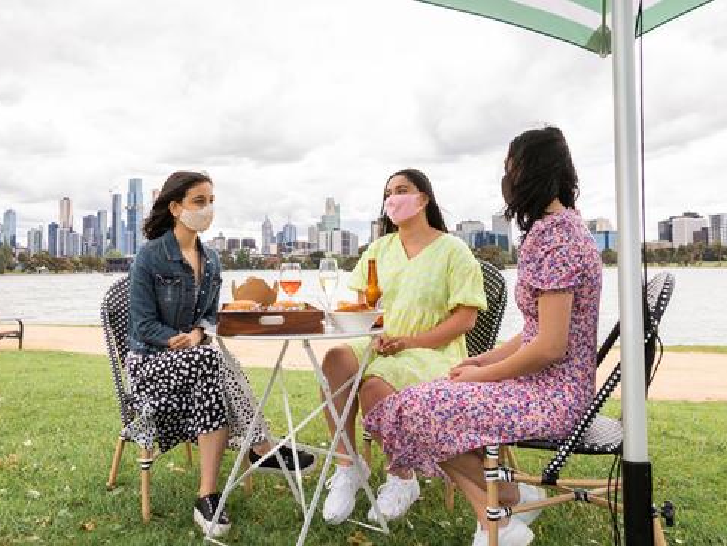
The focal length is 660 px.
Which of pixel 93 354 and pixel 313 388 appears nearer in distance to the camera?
pixel 313 388

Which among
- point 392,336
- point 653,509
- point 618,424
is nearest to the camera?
point 653,509

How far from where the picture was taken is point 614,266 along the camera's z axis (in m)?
2.19

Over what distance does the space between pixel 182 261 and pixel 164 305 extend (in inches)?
9.7

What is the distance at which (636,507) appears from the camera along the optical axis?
2.09 m

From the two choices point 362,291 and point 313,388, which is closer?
point 362,291

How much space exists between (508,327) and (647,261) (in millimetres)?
27772

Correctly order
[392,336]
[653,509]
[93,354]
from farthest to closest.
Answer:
1. [93,354]
2. [392,336]
3. [653,509]

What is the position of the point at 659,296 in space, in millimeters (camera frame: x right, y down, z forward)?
(1029, 81, 2369)

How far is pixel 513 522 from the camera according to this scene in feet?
8.25

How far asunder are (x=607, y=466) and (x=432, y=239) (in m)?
1.94

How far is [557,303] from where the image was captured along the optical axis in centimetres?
233

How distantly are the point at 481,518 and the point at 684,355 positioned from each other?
12552 millimetres

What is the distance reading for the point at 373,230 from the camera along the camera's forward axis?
3.94 meters

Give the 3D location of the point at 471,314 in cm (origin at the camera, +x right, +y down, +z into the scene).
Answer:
(54, 21, 337)

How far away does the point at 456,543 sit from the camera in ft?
9.71

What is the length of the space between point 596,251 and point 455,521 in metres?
1.55

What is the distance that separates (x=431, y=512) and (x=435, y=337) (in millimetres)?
882

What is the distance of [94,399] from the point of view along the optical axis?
21.0 ft

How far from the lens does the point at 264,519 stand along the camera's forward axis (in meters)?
3.20

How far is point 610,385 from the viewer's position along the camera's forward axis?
7.44ft

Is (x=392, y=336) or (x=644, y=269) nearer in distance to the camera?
(x=644, y=269)

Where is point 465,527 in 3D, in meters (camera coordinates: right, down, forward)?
(0.48, 1.20, 3.15)
